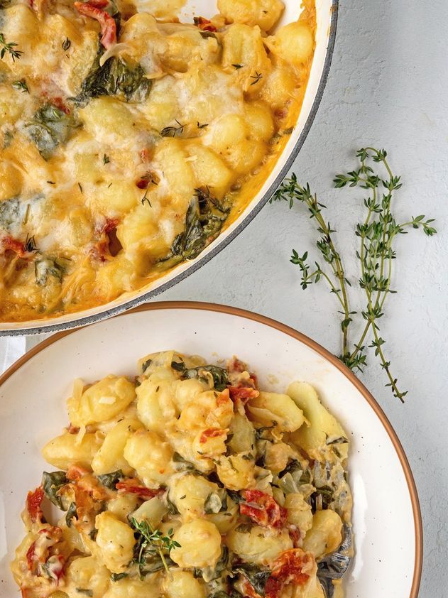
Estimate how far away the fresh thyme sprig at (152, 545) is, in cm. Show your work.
Endpoints: (145, 521), (145, 574)
True size ≈ 2.2 cm
Size in the image = 574 − 521 = 53 px
Focal length ≈ 1380 px
Distance = focal length × true size ÷ size in the image = 1380 × 2.2 ÷ 53 = 57.3 cm
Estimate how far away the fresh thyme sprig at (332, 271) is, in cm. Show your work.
Endpoints: (283, 181), (404, 399)
True size ≈ 11.4 cm
Size in the image = √((404 − 283)² + (399 − 181)²) = 249 px
Distance = focal length × true size ÷ size in the image = 1380 × 11.4 ÷ 249 = 63.2 cm
